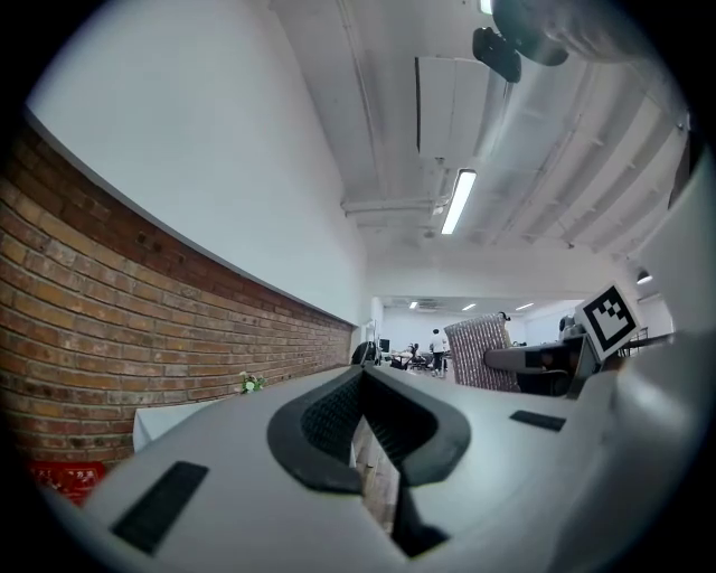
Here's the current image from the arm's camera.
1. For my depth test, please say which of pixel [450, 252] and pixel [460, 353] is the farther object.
pixel [450, 252]
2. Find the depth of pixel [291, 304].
roughly 1.3 m
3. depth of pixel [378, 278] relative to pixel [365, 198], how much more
roughly 1.2 m
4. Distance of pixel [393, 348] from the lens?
roughly 5.6 m
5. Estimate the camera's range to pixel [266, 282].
roughly 0.9 m
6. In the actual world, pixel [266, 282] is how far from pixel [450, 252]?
roughly 3.6 m
